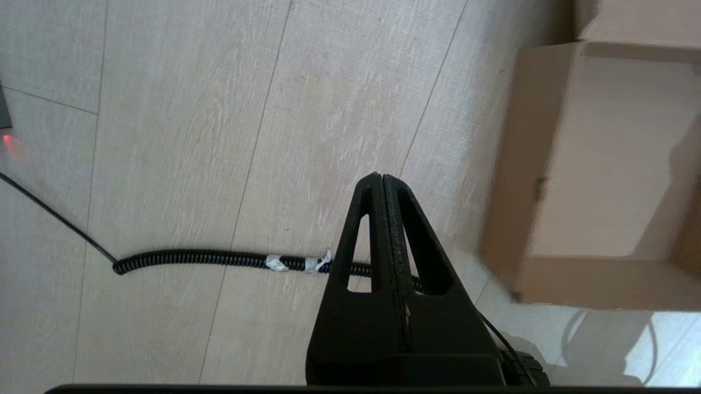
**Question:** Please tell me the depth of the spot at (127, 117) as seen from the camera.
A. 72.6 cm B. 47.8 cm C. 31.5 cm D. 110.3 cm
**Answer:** B

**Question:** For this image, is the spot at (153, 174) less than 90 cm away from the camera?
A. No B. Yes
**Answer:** B

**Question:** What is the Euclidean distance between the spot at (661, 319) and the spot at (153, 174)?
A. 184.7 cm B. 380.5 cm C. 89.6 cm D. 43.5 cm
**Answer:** C

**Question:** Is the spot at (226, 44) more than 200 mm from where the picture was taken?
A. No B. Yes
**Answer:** B

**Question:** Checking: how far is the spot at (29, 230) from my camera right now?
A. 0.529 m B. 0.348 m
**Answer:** A

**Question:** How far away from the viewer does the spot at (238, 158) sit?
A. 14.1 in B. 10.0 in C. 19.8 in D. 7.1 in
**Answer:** C

